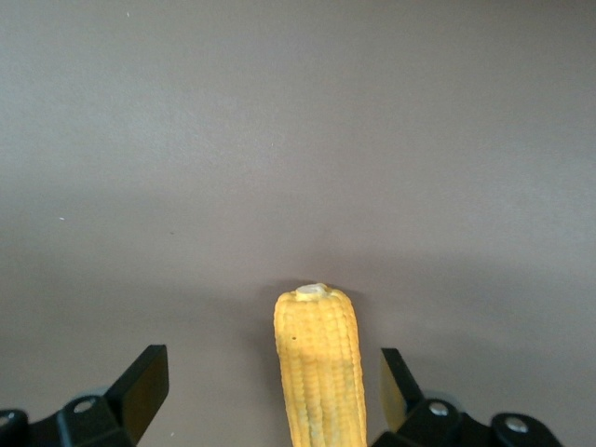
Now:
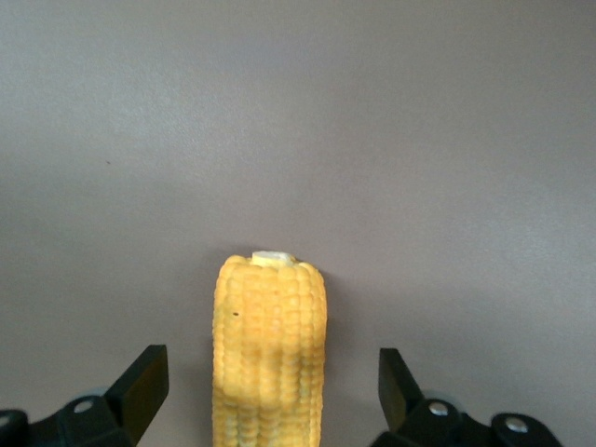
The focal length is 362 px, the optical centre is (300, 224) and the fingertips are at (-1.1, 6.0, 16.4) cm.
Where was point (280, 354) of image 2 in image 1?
[328, 361]
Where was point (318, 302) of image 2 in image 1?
[349, 319]
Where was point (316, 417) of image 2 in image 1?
[360, 399]
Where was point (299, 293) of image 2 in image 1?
[336, 316]
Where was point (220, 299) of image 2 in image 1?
[280, 328]
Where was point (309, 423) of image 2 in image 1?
[357, 404]
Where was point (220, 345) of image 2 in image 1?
[285, 360]
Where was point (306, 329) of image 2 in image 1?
[344, 340]
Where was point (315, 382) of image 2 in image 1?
[356, 375]
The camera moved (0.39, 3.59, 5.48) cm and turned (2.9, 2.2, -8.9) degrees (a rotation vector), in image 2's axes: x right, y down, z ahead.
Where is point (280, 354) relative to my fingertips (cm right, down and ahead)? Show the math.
In image 1: (328, 361)
Lens distortion: small
Without the rotation = (328, 361) rotated by (-2.9, -2.2, 8.9) degrees = (291, 384)
Parallax in y = 384 - 354 = 30 px
Pixels from centre = 384 - 224 = 160 px
Depth = (focal length * move down - pixels from centre * move ahead) / parallax = (362 * 3.59 - 160 * 5.48) / 30 = (1299.58 - 876.8) / 30 = 422.78 / 30 = 14.1 cm
Right of the camera = (x - centre x) * depth / focal length = (280 - 300) * 14.1 / 362 = -0.8 cm
Down from the camera = (y - centre y) * depth / focal length = (354 - 224) * 14.1 / 362 = 5.1 cm
From the fingertips = (right, down, depth) - fingertips = (-0.8, 5.1, 14.1) - (-1.1, 6.0, 16.4) = (0.3, -0.9, -2.3) cm
Between the fingers? maybe
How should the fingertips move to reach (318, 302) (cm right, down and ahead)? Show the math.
In image 1: (349, 319)
Lens distortion: small
Without the rotation = (349, 319) rotated by (-2.9, -2.2, 8.9) degrees = (319, 344)
Parallax in y = 344 - 302 = 42 px
Pixels from centre = 344 - 224 = 120 px
Depth = (focal length * move down - pixels from centre * move ahead) / parallax = (362 * 3.59 - 120 * 5.48) / 42 = (1299.58 - 657.6) / 42 = 641.98 / 42 = 15.3 cm
Right of the camera = (x - centre x) * depth / focal length = (318 - 300) * 15.3 / 362 = 0.8 cm
Down from the camera = (y - centre y) * depth / focal length = (302 - 224) * 15.3 / 362 = 3.3 cm
From the fingertips = (right, down, depth) - fingertips = (0.8, 3.3, 15.3) - (-1.1, 6.0, 16.4) = (1.9, -2.7, -1.1) cm
Between the fingers? no
